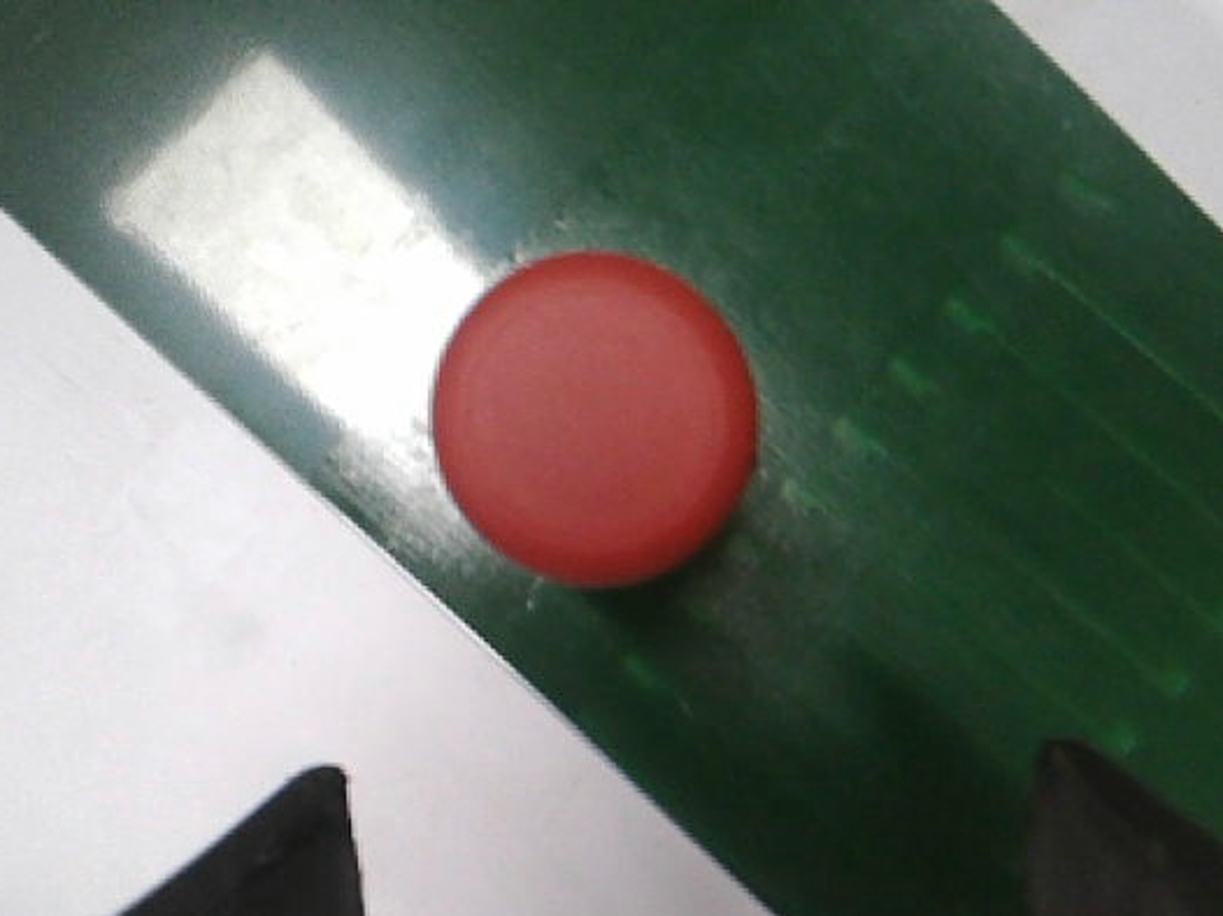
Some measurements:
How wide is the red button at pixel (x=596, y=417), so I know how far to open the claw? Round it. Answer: 4 cm
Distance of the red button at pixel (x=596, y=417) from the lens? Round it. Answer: 12 cm
